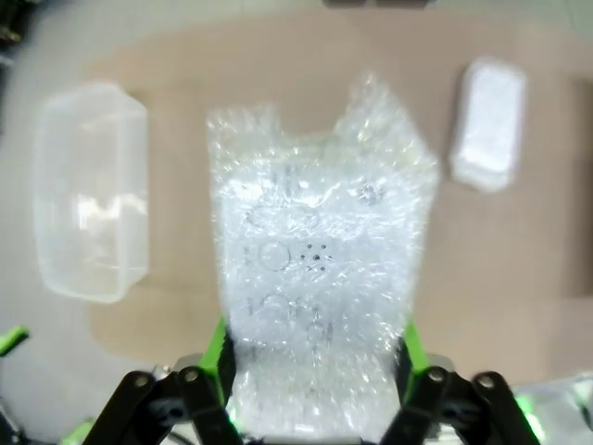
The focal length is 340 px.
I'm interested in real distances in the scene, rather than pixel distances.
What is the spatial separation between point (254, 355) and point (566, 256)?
1.693 feet

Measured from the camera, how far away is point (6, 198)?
0.919 meters

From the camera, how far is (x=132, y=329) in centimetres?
55.7

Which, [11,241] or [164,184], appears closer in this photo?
[164,184]

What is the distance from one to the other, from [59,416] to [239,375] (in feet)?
6.114

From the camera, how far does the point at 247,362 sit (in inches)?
5.13

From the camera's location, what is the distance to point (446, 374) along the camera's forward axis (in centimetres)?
9.4

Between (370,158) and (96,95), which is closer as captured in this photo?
(370,158)

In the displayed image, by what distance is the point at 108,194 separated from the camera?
1.747ft

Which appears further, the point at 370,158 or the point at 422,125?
the point at 422,125

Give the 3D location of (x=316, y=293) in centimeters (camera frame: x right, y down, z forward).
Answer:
(0.7, 2.3, 12.0)

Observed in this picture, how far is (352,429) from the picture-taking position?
132 millimetres

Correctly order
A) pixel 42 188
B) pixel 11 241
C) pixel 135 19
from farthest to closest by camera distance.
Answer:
pixel 11 241
pixel 135 19
pixel 42 188

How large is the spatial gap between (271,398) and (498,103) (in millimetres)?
422

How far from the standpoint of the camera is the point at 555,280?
41.0 cm

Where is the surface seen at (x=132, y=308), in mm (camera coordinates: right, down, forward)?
(-298, 141, 551)

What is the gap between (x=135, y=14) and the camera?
49.5cm

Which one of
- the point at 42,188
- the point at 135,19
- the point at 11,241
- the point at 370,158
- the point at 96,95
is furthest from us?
the point at 11,241

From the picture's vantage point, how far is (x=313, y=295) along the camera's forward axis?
12.0cm

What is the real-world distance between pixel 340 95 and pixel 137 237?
36.9cm

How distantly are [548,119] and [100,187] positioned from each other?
75.7 cm

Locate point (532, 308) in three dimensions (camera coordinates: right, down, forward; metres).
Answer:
(0.365, 0.120, 0.423)

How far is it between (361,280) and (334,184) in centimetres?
3.6
